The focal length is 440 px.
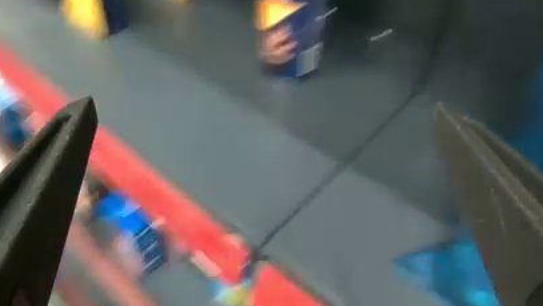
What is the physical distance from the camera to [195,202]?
0.36 metres

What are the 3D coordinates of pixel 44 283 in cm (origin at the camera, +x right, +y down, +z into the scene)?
(-4.6, 2.6, 8.6)

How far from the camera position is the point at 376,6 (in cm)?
44.6

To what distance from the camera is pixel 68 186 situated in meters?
0.10

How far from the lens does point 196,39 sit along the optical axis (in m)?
0.52

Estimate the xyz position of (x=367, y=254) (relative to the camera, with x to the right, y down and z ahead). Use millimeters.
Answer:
(69, 73, 334)

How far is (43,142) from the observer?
96 millimetres

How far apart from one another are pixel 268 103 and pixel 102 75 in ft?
0.62

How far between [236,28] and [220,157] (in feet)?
0.69

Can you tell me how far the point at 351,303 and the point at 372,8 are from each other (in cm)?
29.2

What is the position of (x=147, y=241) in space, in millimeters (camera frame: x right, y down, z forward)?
(-191, 134, 672)

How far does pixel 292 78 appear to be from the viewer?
1.508 feet

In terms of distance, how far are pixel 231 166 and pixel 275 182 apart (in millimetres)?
42

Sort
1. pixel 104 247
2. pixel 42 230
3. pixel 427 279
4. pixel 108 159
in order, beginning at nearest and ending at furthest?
pixel 42 230 < pixel 427 279 < pixel 108 159 < pixel 104 247

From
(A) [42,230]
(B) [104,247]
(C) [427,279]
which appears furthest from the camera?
(B) [104,247]

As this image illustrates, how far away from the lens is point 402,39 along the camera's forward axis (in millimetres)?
450

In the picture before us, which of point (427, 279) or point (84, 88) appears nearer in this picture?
point (427, 279)

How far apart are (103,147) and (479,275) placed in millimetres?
330

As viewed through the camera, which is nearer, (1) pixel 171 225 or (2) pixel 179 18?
(1) pixel 171 225

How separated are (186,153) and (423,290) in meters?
0.22

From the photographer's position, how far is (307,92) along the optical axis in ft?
1.50

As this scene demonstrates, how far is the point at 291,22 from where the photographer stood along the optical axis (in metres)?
0.41

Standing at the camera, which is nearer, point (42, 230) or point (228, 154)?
point (42, 230)
